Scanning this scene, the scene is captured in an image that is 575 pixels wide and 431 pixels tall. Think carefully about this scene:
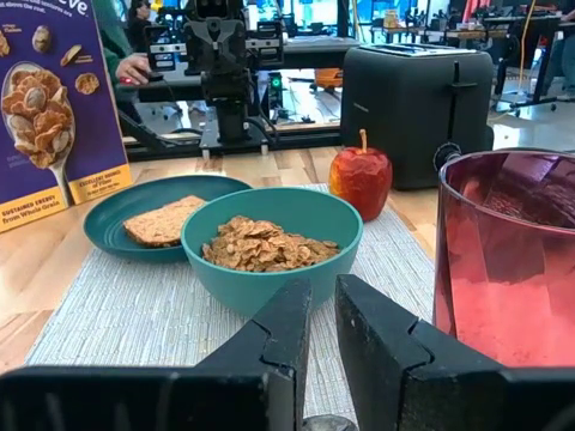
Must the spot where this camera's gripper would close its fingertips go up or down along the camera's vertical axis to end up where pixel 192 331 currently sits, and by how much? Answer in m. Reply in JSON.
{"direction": "down", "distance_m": 0.073}

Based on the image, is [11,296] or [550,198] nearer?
[550,198]

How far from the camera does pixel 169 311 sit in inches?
13.00

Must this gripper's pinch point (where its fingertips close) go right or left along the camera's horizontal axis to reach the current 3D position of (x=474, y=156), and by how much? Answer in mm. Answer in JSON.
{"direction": "right", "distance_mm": 85}

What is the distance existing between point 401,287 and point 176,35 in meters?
0.45

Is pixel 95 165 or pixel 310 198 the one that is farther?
pixel 95 165

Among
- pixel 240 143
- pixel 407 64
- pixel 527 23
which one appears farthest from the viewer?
pixel 527 23

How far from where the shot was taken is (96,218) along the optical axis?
0.46m

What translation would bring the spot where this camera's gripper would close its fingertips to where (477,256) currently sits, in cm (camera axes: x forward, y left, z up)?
(5.1, -6.8, 0.2)

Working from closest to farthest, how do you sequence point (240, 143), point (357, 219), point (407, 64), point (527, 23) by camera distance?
point (357, 219), point (407, 64), point (240, 143), point (527, 23)

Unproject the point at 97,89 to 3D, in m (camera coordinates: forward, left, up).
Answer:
(0.527, 0.258, 0.172)

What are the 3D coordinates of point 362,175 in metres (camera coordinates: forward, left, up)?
(0.432, -0.083, 0.045)

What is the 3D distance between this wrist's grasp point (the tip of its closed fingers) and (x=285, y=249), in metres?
0.22

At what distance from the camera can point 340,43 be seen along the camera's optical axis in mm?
1189

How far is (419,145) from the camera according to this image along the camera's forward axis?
1.648 ft

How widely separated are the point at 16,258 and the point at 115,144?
0.703 feet

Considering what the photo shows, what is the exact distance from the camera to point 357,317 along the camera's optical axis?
0.08m

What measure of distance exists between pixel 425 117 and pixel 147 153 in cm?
48.5

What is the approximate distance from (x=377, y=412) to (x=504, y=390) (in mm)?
42

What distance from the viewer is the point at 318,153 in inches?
27.89

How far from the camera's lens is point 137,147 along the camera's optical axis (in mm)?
721

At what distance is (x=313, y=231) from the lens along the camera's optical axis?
0.38 metres

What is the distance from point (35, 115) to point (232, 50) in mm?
261

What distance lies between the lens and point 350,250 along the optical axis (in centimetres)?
28.5

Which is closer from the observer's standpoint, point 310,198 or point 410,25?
point 310,198

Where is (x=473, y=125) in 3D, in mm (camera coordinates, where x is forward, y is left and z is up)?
(501, -241, 117)

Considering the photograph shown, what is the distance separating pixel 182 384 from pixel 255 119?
736 millimetres
